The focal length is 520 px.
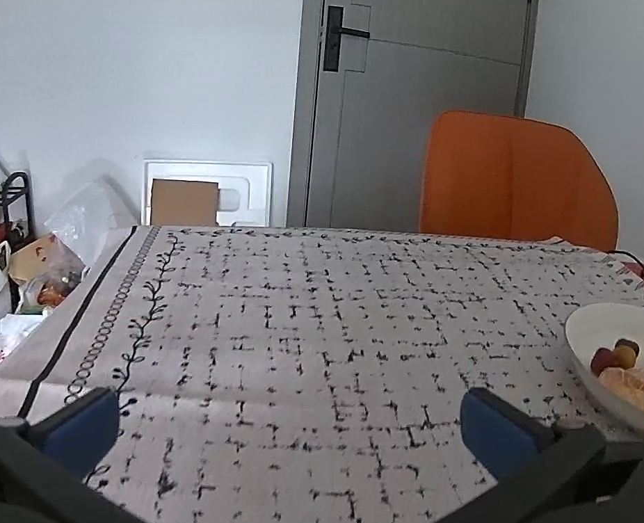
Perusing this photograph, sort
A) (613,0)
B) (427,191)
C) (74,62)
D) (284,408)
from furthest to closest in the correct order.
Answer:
(74,62) > (613,0) > (427,191) > (284,408)

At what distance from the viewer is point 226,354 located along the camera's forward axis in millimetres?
395

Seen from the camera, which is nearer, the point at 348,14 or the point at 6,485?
the point at 6,485

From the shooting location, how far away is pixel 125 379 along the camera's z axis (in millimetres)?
352

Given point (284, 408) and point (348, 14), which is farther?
point (348, 14)

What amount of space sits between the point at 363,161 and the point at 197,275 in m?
1.435

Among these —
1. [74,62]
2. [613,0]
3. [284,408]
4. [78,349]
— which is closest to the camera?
[284,408]

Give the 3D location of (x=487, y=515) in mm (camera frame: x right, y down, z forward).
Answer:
(24, 36, 65)

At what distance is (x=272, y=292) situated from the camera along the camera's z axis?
1.657 feet

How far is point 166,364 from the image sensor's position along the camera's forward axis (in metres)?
0.374

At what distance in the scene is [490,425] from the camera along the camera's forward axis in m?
0.117

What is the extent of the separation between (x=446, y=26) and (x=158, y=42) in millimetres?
1030

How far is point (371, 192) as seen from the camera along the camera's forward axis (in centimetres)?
192.8

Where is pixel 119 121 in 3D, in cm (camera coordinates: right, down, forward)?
(-72.5, -50.9, 171.6)

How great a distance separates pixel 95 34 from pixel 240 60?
1.757 feet

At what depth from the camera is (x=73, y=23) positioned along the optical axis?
5.088 feet

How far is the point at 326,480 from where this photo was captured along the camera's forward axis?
11.49 inches

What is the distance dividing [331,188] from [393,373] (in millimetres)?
1547

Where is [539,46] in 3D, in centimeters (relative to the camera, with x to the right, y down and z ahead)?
(83.3, -81.2, 172.4)

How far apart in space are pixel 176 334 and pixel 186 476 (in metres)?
0.163

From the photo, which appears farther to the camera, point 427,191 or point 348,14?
point 348,14

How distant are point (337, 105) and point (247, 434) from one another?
1614 millimetres

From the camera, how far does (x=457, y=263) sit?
0.613 meters
